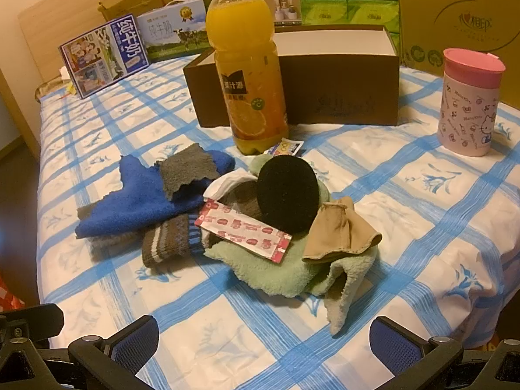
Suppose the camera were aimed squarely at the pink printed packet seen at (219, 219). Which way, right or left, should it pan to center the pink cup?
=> Right
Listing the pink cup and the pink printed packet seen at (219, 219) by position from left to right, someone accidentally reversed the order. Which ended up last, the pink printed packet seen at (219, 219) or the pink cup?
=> The pink printed packet
